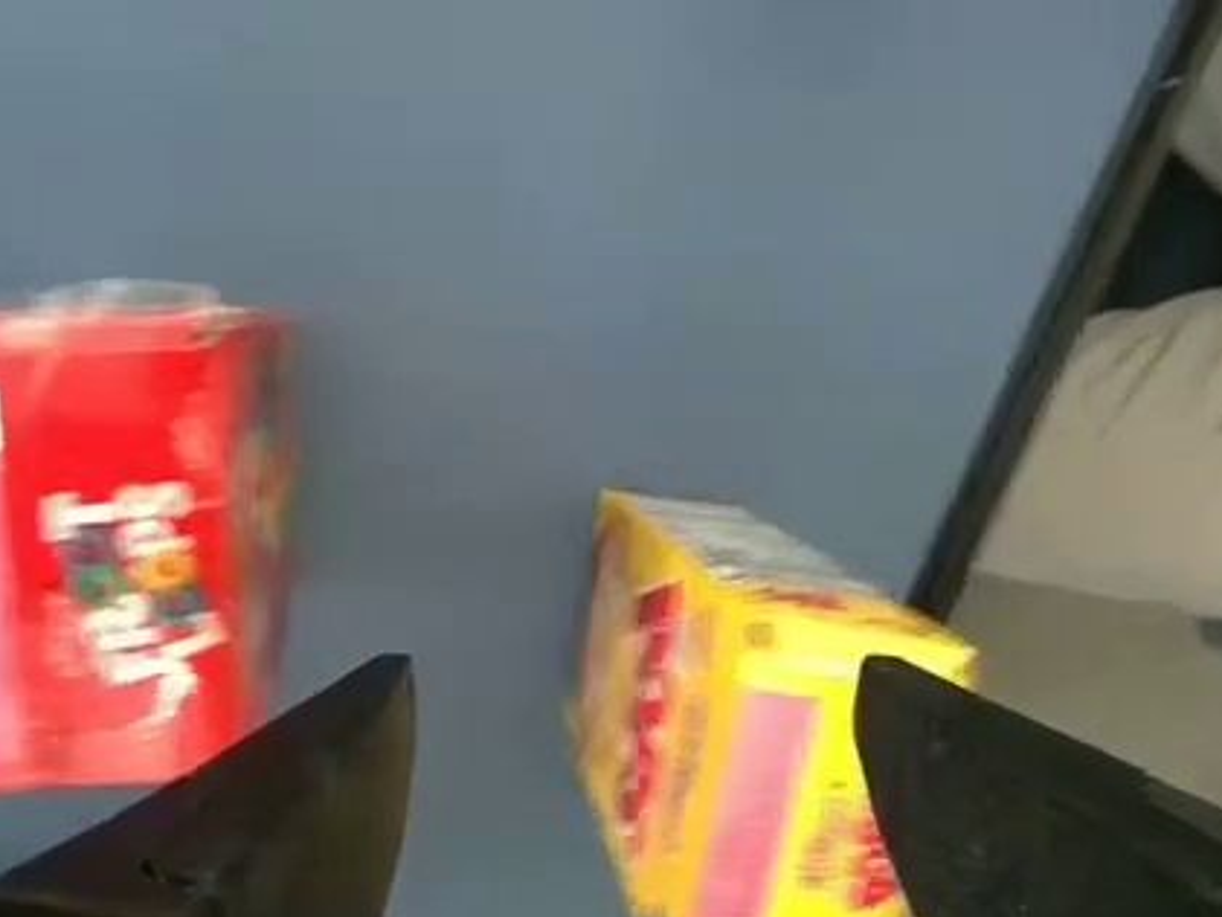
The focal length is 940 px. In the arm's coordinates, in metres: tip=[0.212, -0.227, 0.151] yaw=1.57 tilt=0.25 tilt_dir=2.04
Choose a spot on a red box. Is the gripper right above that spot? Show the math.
Red box: at (97, 445)
Going straight down, the gripper lands at: (465, 473)
Offset right in the image ≈ -0.064 m
Offset up in the image ≈ 0.026 m
Image right, in the arm's axes = (cos(yaw), sin(yaw)) = (cos(1.57), sin(1.57)) = (0.001, 1.000)
Image up, in the arm's axes = (-sin(yaw), cos(yaw)) = (-1.000, 0.001)
Move = offset right * image right + offset up * image up = -0.064 * (0.001, 1.000) + 0.026 * (-1.000, 0.001) = (-0.026, -0.064) m
Goal = tip + move = (0.212, -0.227) + (-0.026, -0.064) = (0.186, -0.291) m
Distance to move = sqrt((-0.026)^2 + (-0.064)^2) = 0.069 m
Lined up (within 0.02 m)? 0.069 >= 0.02, so no
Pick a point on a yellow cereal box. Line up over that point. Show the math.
Yellow cereal box: at (735, 628)
Going straight down, the gripper lands at: (465, 473)
Offset right in the image ≈ 0.032 m
Offset up in the image ≈ -0.010 m
Image right, in the arm's axes = (cos(yaw), sin(yaw)) = (cos(1.57), sin(1.57)) = (0.001, 1.000)
Image up, in the arm's axes = (-sin(yaw), cos(yaw)) = (-1.000, 0.001)
Move = offset right * image right + offset up * image up = 0.032 * (0.001, 1.000) + (-0.010) * (-1.000, 0.001) = (0.010, 0.032) m
Goal = tip + move = (0.212, -0.227) + (0.010, 0.032) = (0.222, -0.195) m
Distance to move = sqrt(0.010^2 + 0.032^2) = 0.034 m
Lined up already (within 0.02 m)? 0.034 >= 0.02, so no
